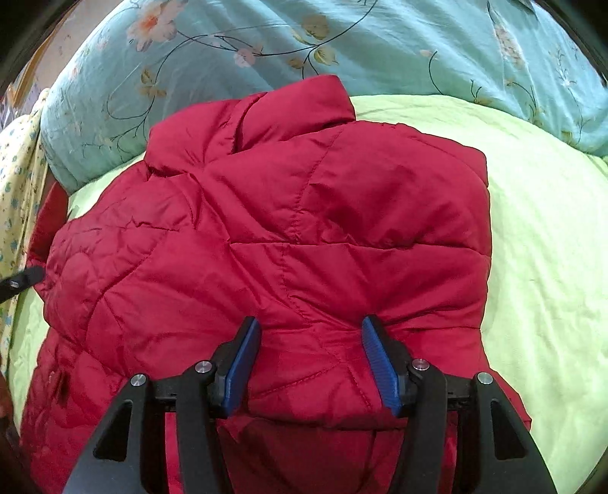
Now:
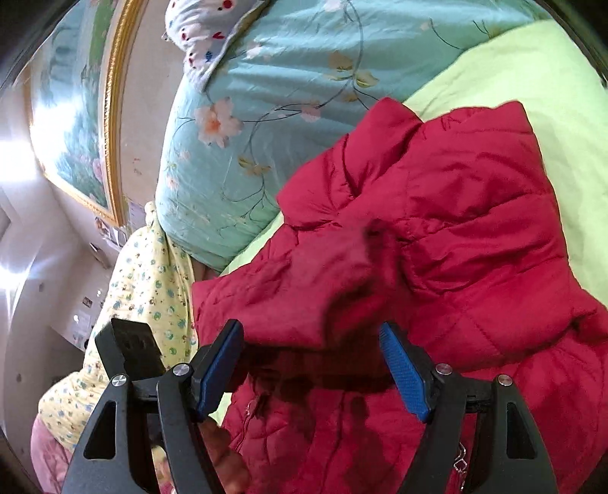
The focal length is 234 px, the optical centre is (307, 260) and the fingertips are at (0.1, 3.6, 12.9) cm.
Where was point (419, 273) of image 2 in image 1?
[289, 284]
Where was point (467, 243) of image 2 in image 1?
[366, 273]
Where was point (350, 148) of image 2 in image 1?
[259, 105]
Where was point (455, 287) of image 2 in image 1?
[332, 322]
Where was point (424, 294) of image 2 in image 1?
[285, 314]
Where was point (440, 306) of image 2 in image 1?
[302, 338]
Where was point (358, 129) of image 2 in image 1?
[282, 91]
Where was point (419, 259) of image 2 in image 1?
[295, 268]
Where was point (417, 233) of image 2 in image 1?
[305, 235]
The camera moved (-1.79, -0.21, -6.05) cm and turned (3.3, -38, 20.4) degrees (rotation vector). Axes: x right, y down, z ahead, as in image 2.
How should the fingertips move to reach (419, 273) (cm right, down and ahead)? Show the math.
Same point in image 1: (289, 284)
Lens distortion: too large to triangulate
Estimated depth ≈ 15.5 cm
Right of the camera ≈ 8.1 cm
Down from the camera ≈ 0.9 cm
From the fingertips = (right, down, depth) - fingertips = (8.1, 0.9, 15.5) - (0.1, 3.6, 12.9) = (8.0, -2.7, 2.6) cm
Between the fingers? no
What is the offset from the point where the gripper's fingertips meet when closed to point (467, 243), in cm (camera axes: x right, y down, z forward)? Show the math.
Same point in image 1: (366, 273)
Lens distortion: too large to triangulate
Estimated depth ≈ 12.7 cm
Right of the camera ≈ 10.5 cm
Down from the camera ≈ -1.1 cm
From the fingertips = (right, down, depth) - fingertips = (10.5, -1.1, 12.7) - (0.1, 3.6, 12.9) = (10.4, -4.7, -0.2) cm
Between the fingers? no
